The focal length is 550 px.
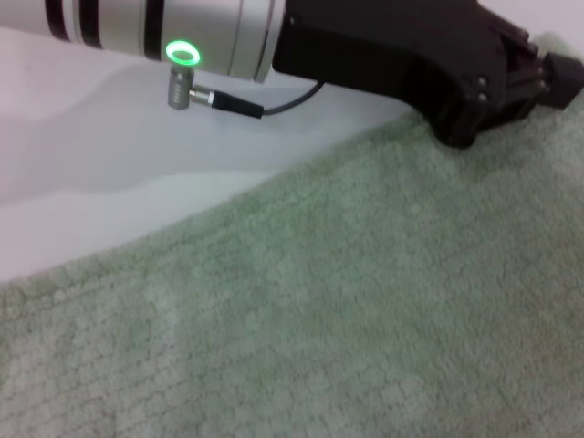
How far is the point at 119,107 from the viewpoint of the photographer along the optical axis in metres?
0.328

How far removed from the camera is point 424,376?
0.219 m

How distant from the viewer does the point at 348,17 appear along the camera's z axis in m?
0.225

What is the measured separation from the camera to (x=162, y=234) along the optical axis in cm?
27.1

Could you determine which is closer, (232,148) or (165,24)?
(165,24)

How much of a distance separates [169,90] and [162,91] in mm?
51

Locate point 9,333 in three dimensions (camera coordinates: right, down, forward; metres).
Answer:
(-0.132, 0.052, 0.255)

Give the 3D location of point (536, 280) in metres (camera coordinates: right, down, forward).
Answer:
(0.098, 0.025, 0.230)

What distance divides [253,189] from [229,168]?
0.023 metres

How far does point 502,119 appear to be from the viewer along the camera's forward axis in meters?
0.261

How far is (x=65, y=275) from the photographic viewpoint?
10.40 inches

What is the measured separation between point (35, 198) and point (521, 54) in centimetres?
25.6

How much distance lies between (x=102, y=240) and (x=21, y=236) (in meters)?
0.047

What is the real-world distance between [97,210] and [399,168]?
15.7cm

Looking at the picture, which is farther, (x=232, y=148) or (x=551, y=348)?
(x=232, y=148)

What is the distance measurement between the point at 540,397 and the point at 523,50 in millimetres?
148

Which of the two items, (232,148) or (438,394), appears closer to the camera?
(438,394)

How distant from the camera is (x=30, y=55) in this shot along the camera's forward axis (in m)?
0.369

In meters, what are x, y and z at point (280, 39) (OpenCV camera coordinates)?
(-0.007, -0.073, 0.225)

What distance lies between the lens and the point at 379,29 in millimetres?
226

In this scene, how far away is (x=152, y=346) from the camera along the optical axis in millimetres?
245
